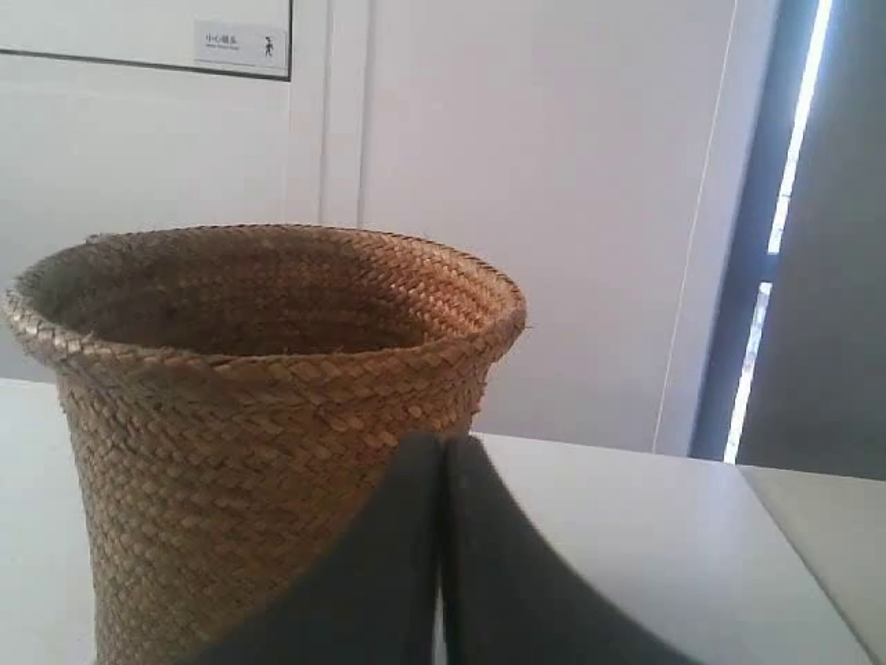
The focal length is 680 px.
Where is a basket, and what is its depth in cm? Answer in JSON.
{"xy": [247, 370], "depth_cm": 24.1}
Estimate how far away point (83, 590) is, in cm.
46.8
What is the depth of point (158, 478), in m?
0.279
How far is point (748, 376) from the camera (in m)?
0.926
